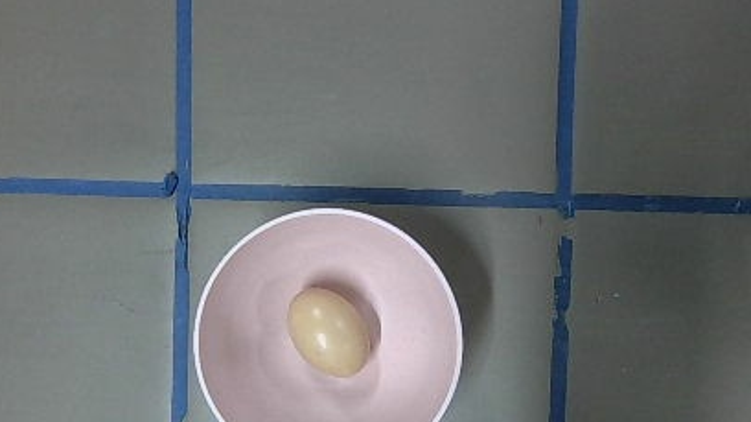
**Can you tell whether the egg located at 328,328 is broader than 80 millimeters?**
no

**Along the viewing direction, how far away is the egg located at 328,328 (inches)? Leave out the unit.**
19.7

